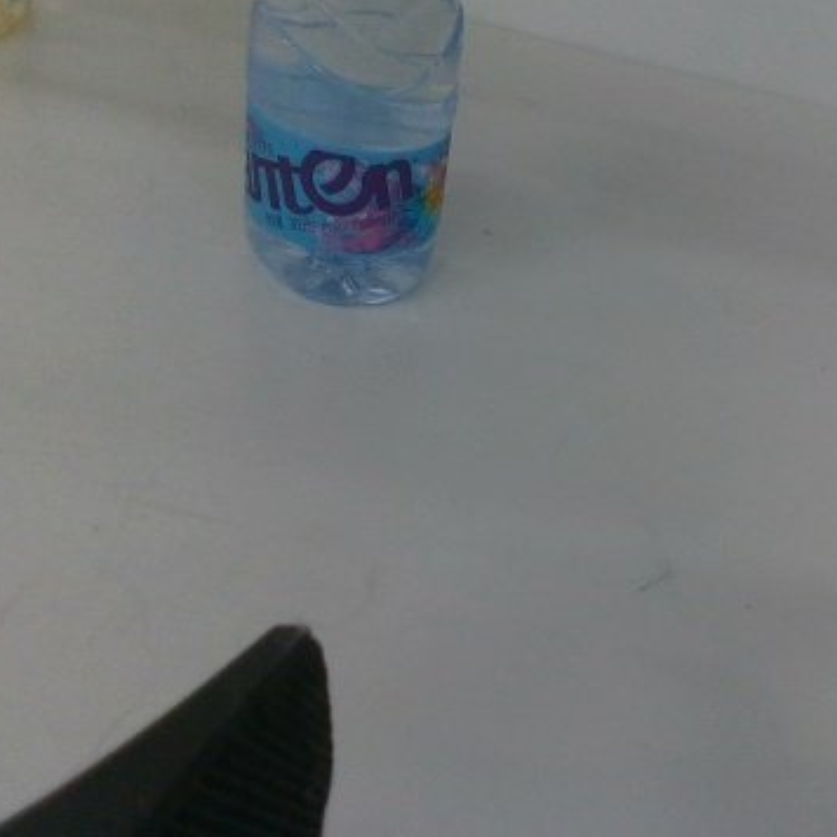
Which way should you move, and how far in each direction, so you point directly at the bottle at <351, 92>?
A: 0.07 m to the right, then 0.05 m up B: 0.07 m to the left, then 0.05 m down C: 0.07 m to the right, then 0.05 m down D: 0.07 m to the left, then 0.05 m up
D

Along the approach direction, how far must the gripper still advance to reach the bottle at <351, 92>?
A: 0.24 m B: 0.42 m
A

